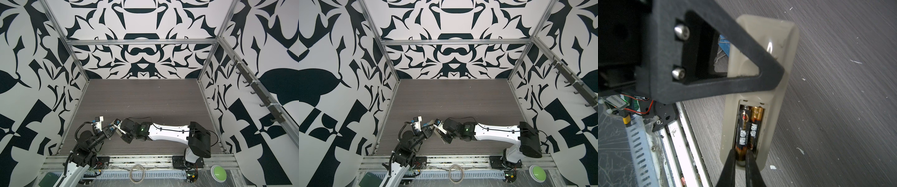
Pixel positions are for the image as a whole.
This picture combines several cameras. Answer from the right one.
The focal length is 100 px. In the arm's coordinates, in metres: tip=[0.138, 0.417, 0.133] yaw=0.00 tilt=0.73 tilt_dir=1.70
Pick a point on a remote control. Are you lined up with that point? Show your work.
Remote control: at (773, 40)
Going straight down, the gripper lands at: (739, 154)
Offset right in the image ~ 0.028 m
Offset up in the image ~ 0.075 m
Image right, in the arm's axes = (cos(yaw), sin(yaw)) = (cos(0.00), sin(0.00)) = (1.000, 0.000)
Image up, in the arm's axes = (-sin(yaw), cos(yaw)) = (0.000, 1.000)
Move = offset right * image right + offset up * image up = 0.028 * (1.000, 0.000) + 0.075 * (0.000, 1.000) = (0.028, 0.075) m
Target = tip + move = (0.138, 0.417) + (0.028, 0.075) = (0.166, 0.492) m
Length of the move = sqrt(0.028**2 + 0.075**2) = 0.080 m
Lined up (within 0.02 m)? 0.080 >= 0.02, so no
